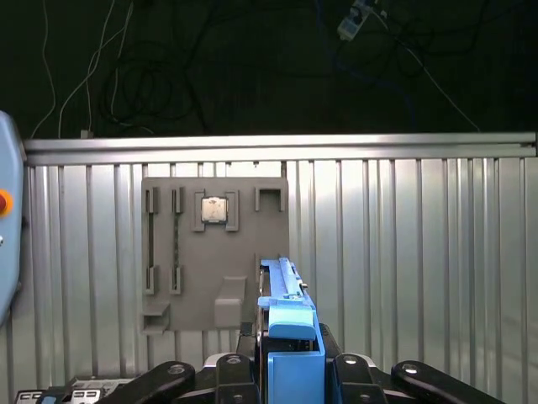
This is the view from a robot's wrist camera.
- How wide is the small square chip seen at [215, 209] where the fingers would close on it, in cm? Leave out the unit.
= 3.4
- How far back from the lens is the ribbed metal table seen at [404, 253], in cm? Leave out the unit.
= 48.5
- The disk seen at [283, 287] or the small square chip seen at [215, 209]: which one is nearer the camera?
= disk
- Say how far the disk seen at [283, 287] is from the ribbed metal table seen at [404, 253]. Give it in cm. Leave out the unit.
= 37.1
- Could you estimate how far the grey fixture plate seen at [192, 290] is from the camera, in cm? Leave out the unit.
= 46.7
